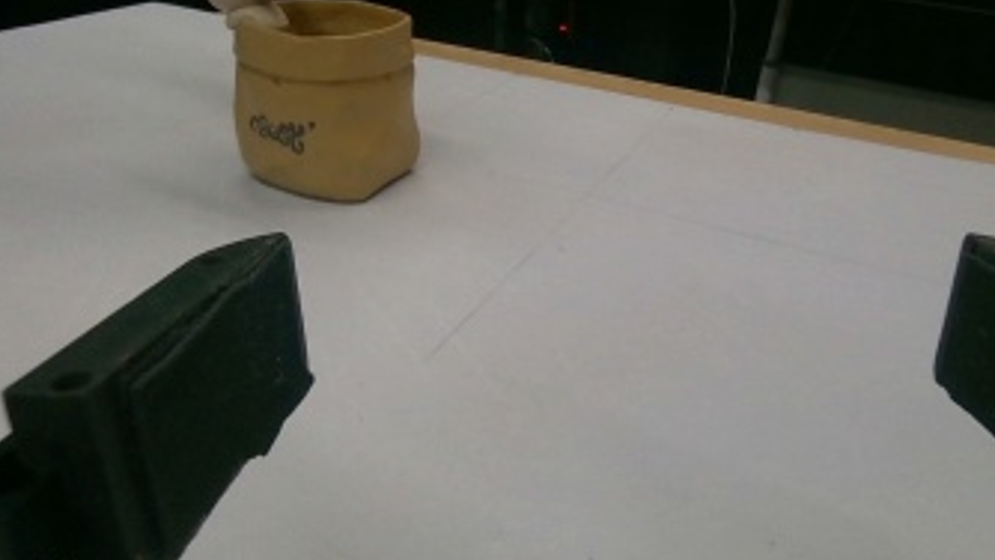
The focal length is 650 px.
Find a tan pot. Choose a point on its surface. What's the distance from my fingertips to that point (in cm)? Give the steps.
Where the fingertips would meet: at (616, 275), depth ≈ 11.2 cm
Tan pot: at (323, 108), depth ≈ 27.4 cm
Ahead = object depth - fingertip depth = 27.4 - 11.2 = 16.2 cm
Right of the fingertips ≈ -11.1 cm
Down from the fingertips ≈ -6.1 cm
Distance = √(ahead² + right² + down²) = √(16.2² + (-11.1)² + (-6.1)²) = 20.6 cm
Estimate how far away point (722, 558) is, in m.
0.157
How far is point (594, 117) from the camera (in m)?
0.410
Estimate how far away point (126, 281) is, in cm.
24.0
